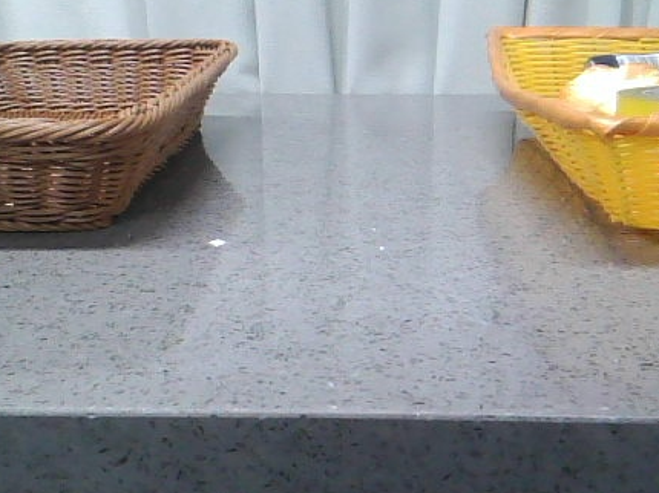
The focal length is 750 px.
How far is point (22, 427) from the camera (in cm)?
25.5
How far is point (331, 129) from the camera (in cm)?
86.9
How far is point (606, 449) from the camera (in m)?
0.254
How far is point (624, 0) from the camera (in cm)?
82.0
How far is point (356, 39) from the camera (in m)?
0.812
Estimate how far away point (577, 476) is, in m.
0.258
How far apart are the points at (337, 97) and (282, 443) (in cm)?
66.1
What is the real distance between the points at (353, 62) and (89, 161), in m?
0.515
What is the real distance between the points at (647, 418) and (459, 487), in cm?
6.7
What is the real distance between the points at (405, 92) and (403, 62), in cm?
3.3
